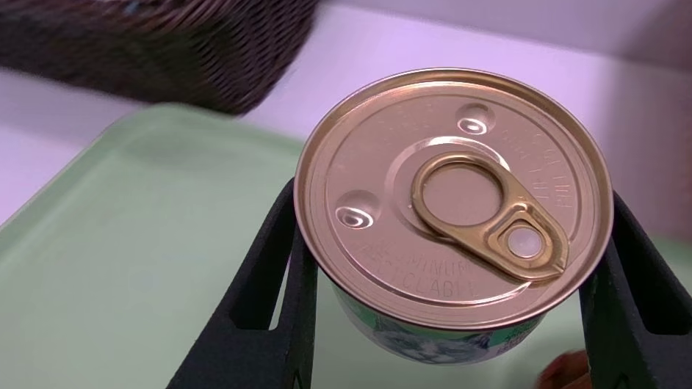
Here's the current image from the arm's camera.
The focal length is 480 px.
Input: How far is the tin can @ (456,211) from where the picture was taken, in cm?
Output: 10.1cm
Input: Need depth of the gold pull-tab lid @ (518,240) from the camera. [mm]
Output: 96mm
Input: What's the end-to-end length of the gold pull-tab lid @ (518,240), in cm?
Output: 3.6cm
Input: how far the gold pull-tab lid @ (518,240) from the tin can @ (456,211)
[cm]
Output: 1.4cm
